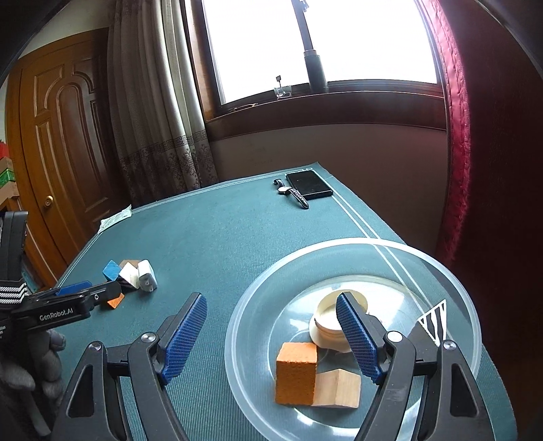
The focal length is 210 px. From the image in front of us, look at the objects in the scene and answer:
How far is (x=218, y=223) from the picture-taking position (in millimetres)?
406

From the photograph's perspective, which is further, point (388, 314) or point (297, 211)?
point (297, 211)

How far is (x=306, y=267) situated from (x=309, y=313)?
0.178ft

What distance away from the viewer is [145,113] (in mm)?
803

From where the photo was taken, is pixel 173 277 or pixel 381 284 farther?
pixel 173 277

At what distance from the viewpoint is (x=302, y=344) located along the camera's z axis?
0.543 feet

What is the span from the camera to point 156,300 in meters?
0.251

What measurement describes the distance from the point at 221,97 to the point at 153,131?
0.399 m

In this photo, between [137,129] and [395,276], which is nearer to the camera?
[395,276]

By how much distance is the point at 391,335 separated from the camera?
0.071 metres

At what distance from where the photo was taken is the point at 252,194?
0.495 meters

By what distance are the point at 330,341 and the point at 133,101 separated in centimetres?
128.1

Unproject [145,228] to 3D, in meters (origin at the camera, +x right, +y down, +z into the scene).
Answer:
(-0.327, -0.028, 0.467)

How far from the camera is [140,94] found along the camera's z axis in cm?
74.1

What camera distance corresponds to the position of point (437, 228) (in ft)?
1.954

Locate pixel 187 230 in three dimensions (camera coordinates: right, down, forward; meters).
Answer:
(-0.177, -0.018, 0.407)

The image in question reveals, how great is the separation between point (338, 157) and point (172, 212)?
572 mm

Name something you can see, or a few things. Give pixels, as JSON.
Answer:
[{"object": "clear bowl", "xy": [468, 305]}]
